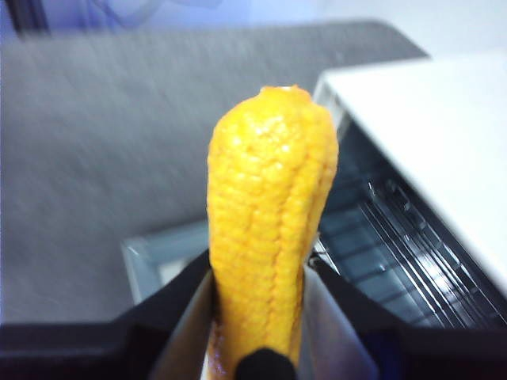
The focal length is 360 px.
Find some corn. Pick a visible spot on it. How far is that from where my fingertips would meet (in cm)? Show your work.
Where the fingertips would meet: at (259, 257), depth ≈ 13.4 cm
Corn: at (273, 154), depth ≈ 9.2 cm
Ahead = object depth - fingertip depth = 9.2 - 13.4 = -4.2 cm
Right of the fingertips ≈ 0.4 cm
Down from the fingertips ≈ -3.5 cm
Distance = sqrt(ahead^2 + right^2 + down^2) = sqrt((-4.2)^2 + 0.4^2 + (-3.5)^2) = 5.5 cm
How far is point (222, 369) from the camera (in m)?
0.118
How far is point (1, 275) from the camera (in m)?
0.326
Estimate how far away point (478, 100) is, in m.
0.268
